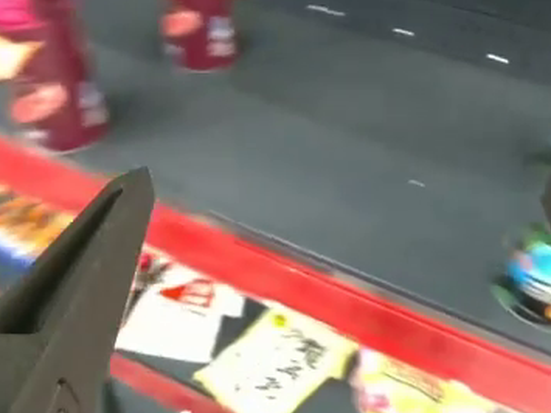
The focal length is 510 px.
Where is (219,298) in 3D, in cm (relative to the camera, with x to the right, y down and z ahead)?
(-8.1, 13.3, 74.8)

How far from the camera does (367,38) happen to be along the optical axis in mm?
532

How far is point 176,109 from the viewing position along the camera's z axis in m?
0.452

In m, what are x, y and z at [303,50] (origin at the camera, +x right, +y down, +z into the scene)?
(0.028, -0.157, 0.515)

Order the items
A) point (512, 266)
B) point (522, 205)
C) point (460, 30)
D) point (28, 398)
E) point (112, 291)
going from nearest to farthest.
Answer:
1. point (28, 398)
2. point (112, 291)
3. point (512, 266)
4. point (522, 205)
5. point (460, 30)

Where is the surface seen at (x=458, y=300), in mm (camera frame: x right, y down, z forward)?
(115, 60, 319)

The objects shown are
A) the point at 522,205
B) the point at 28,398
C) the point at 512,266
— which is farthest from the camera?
the point at 522,205

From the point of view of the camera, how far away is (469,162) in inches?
15.95

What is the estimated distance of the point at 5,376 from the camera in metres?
0.071

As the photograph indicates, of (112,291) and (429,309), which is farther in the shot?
(429,309)

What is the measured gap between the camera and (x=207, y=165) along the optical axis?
404 mm

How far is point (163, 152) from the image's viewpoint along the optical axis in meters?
0.414

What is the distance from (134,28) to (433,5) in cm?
30.5

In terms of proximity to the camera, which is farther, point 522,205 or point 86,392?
point 522,205

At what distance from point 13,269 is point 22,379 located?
842 mm

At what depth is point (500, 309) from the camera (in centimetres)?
31.5

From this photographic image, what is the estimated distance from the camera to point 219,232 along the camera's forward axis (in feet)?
1.181

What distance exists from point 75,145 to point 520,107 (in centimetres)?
38.1

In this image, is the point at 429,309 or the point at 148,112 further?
the point at 148,112

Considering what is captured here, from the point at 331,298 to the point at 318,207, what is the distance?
7.0cm

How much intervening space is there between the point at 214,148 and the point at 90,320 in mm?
335

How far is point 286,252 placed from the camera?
34.9 centimetres

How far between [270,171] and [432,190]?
0.124 m
